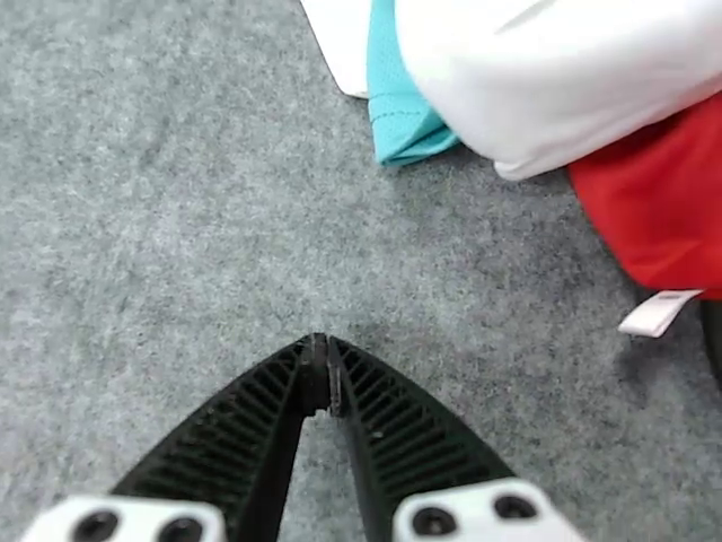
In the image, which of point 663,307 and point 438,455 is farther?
point 663,307

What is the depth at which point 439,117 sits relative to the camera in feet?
0.394

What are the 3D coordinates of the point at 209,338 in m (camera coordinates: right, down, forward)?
(-0.039, 0.021, 0.144)

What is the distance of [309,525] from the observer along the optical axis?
13.2cm

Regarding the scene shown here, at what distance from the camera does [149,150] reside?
155mm

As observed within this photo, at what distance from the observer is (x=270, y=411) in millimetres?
100

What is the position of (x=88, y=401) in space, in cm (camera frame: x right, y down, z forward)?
(-7.3, 3.9, 14.6)

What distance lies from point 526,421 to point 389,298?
0.159 feet

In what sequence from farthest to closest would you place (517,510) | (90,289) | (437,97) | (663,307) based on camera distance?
(90,289) → (663,307) → (437,97) → (517,510)

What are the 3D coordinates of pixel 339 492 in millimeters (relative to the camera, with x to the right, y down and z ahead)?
(-2, 59, 133)

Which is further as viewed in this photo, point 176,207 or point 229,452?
point 176,207

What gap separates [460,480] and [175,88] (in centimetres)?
13.6

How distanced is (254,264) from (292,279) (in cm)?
1.2

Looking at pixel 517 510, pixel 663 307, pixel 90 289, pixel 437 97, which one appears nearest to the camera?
pixel 517 510

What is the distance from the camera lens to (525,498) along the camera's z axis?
0.249 feet

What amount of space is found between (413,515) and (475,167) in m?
0.100

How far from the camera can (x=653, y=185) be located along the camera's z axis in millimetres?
128

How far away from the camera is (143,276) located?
5.88 inches

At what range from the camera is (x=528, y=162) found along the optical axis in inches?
4.40

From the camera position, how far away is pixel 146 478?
83 mm

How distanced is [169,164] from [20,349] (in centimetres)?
6.9

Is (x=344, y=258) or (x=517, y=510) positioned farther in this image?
(x=344, y=258)

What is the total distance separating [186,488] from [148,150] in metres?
0.107
